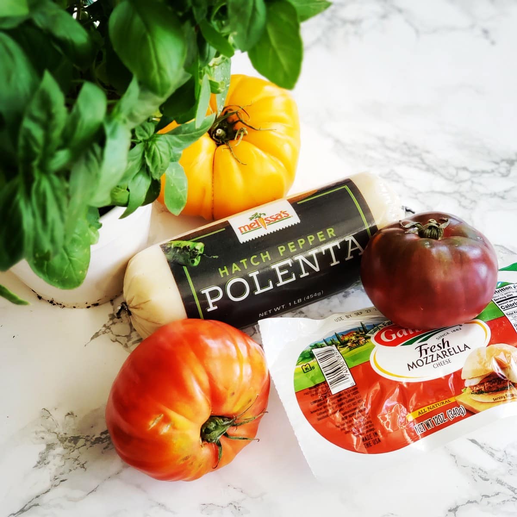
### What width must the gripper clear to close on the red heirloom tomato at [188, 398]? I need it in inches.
3.7 inches

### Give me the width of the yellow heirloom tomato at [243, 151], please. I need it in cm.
9.5 centimetres

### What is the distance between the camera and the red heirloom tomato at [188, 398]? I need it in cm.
41.7 centimetres

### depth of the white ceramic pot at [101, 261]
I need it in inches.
18.0 inches

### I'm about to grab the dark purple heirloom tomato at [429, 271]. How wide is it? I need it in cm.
7.7 centimetres

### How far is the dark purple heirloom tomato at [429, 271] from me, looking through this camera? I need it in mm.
448 millimetres

